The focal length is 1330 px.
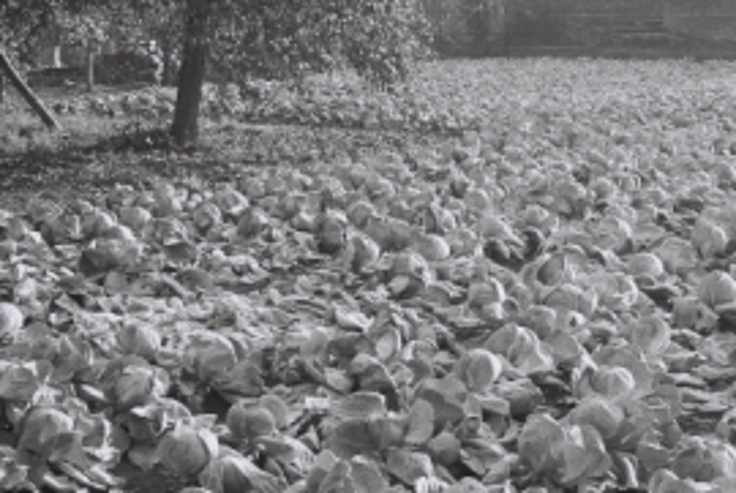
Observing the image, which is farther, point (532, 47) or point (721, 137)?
point (532, 47)

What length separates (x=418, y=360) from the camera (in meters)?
4.68

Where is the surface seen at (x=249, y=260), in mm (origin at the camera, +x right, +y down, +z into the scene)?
(-614, 72, 7098)

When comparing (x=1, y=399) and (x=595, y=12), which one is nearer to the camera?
(x=1, y=399)

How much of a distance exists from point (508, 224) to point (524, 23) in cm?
3739

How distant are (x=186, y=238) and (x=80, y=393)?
290cm

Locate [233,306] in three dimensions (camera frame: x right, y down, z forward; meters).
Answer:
(-0.60, 0.27, 6.12)

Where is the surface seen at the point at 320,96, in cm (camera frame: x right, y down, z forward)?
(-73, -238, 2131)

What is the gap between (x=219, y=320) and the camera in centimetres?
594

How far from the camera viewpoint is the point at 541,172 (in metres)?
9.88

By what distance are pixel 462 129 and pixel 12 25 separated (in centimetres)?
500

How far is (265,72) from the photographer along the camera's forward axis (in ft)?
44.8

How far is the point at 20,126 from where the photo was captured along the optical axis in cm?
1653

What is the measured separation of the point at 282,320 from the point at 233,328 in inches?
12.5

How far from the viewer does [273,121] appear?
1738 centimetres

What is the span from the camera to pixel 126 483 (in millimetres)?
4137

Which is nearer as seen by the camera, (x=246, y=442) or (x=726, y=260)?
(x=246, y=442)

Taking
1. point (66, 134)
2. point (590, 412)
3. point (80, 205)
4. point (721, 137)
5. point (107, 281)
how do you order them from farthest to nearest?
point (66, 134), point (721, 137), point (80, 205), point (107, 281), point (590, 412)

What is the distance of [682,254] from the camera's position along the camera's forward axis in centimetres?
675

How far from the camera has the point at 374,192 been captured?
361 inches

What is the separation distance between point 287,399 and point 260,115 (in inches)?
532

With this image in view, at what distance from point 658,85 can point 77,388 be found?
66.0 ft

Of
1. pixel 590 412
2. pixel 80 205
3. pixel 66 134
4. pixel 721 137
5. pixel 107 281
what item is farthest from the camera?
pixel 66 134
